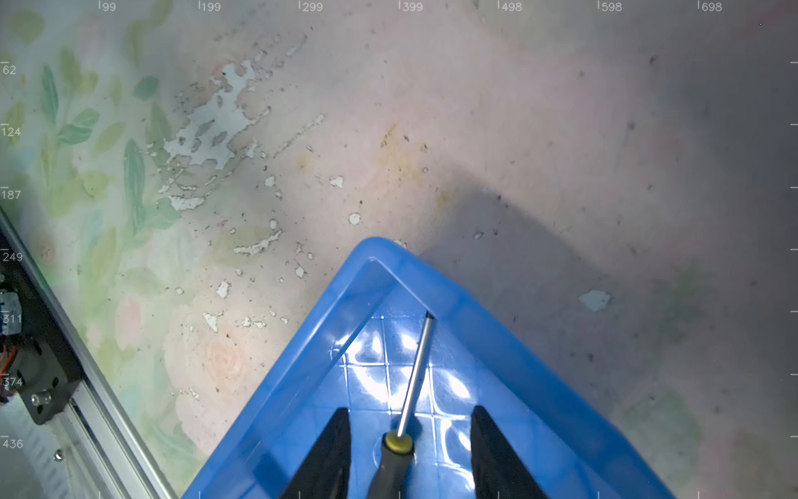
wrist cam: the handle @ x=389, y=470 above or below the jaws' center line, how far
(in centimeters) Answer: Down: 6.7 cm.
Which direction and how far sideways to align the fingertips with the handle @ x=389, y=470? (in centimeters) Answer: Left: 0.7 cm.
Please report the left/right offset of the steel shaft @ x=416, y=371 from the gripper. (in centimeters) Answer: Right: 0.7 cm.
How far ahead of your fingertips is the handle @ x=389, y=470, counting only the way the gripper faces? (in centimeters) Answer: Approx. 2.1 cm.
